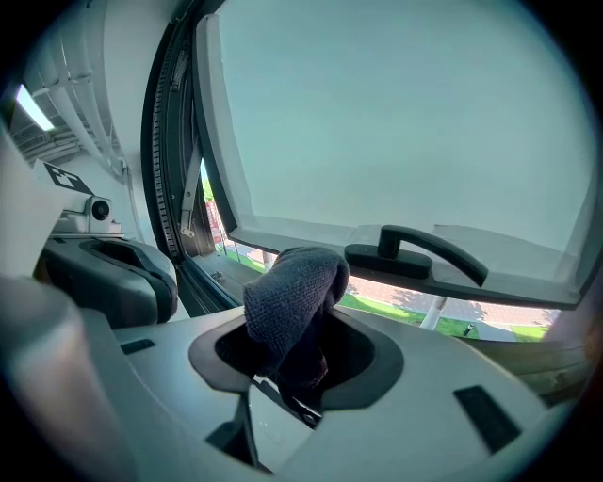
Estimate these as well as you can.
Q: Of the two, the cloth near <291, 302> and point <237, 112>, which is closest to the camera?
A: cloth near <291, 302>
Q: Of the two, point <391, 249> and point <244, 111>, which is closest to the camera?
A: point <391, 249>
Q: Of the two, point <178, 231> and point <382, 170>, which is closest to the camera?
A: point <382, 170>
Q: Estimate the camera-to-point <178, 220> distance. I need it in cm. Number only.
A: 29.0
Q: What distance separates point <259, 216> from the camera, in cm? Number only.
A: 33.5
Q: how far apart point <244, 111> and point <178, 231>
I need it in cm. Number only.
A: 30.8
